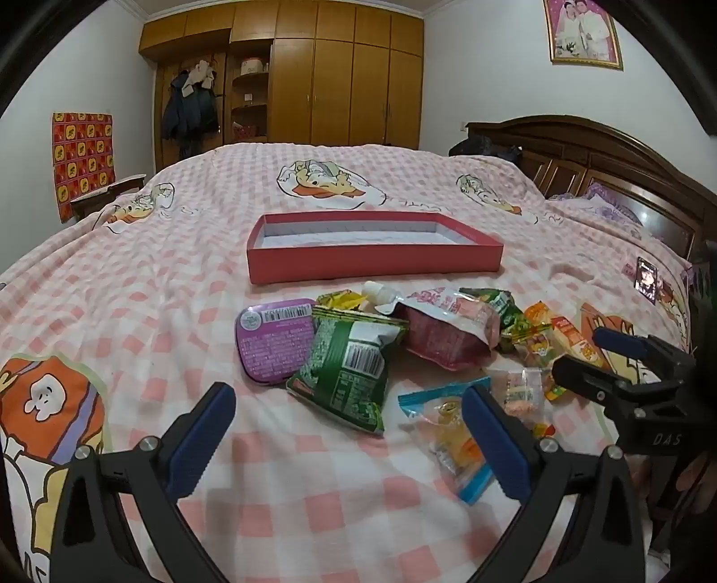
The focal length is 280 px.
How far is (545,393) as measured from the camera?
14.4cm

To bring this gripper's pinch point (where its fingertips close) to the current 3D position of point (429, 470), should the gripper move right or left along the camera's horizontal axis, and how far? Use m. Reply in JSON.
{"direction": "right", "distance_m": 0.041}

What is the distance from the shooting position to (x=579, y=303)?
9.50 inches

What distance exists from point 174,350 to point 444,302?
183mm

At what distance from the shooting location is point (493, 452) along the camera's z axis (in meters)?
0.074

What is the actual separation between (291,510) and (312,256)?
197 mm

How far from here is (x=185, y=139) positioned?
7.423 feet

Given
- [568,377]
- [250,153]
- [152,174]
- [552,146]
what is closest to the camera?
[568,377]

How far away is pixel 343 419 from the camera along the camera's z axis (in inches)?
5.23

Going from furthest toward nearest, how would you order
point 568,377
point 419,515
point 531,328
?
point 531,328 → point 568,377 → point 419,515

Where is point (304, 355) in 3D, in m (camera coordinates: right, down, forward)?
(-0.025, 0.029, 0.156)

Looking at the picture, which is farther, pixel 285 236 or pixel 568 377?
pixel 285 236

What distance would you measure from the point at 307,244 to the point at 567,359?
12.18 inches

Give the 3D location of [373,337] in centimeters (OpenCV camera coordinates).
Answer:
(1.4, 1.6, 14.3)

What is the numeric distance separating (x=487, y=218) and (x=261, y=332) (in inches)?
24.02

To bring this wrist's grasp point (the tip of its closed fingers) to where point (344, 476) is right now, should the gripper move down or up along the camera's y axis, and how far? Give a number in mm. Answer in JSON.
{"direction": "down", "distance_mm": 43}

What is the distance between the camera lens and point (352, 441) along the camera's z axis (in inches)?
5.00

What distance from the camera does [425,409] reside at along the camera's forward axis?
134mm

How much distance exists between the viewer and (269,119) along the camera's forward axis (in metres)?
2.125

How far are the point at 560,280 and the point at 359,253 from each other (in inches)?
12.99

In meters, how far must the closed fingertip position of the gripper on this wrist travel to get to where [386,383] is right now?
0.038

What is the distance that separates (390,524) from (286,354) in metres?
0.106

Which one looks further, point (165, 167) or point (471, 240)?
point (165, 167)

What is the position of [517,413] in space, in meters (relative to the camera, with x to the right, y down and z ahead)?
(0.095, 0.060, 0.123)

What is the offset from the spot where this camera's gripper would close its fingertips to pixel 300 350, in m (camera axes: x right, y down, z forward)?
(-0.027, -0.009, 0.026)

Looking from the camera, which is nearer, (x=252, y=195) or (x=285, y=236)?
(x=285, y=236)

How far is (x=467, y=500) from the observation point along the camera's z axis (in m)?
0.096
